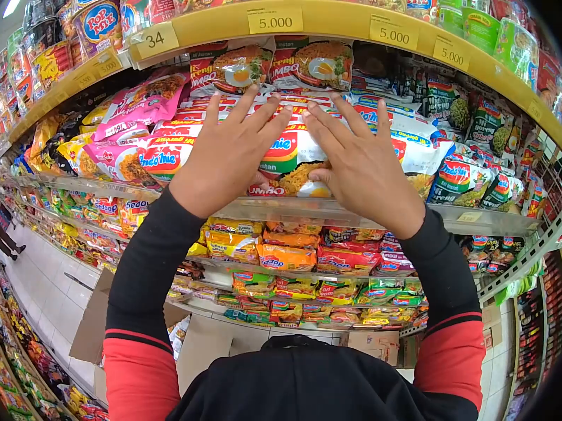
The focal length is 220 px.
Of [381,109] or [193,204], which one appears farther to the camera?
[381,109]

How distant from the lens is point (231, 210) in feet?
1.18

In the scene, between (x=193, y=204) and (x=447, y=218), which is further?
(x=447, y=218)

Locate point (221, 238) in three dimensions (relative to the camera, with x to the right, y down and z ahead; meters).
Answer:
(-0.127, 0.061, 0.453)

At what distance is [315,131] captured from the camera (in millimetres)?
220

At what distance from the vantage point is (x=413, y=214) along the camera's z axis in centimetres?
18.4

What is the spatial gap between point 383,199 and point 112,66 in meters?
0.37

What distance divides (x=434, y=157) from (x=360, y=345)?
3.761ft

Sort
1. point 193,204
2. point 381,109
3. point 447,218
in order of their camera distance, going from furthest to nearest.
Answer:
point 447,218
point 381,109
point 193,204

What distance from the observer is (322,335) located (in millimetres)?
1241

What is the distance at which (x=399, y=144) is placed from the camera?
0.22 metres

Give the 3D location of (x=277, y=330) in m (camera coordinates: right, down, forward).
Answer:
(-0.012, 0.799, 1.276)

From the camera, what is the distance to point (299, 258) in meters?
0.43

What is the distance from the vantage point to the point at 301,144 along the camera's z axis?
0.752 feet

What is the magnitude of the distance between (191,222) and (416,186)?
265mm

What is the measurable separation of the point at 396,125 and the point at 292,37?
0.21m

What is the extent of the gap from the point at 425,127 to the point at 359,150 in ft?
0.50

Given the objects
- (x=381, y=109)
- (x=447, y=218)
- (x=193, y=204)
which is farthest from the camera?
(x=447, y=218)

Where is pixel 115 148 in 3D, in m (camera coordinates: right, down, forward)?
(-0.256, -0.097, 0.253)

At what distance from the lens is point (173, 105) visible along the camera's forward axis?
0.27 m

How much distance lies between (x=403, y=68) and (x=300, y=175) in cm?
34.1

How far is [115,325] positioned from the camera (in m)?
0.18
